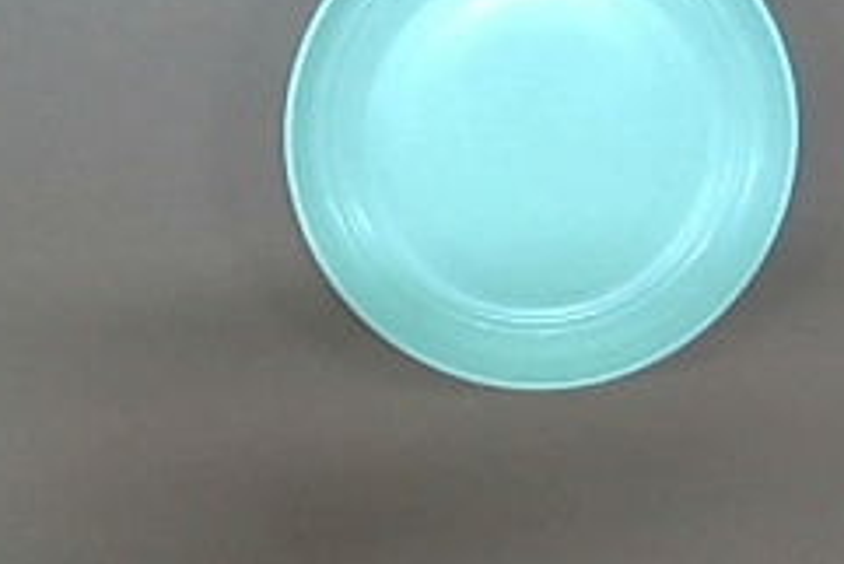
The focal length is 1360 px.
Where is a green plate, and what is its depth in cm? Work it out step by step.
Pixel: (544, 92)
Opposite edges: (285, 133), (796, 133)
Span in the image = 796 - 285 = 511 px
True span ~ 19.7 cm
Depth = focal length * true span / span in the image = 1360 * 19.7 / 511 = 52.4 cm
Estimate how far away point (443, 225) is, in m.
0.546
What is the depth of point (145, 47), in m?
0.534
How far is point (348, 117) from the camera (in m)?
0.529
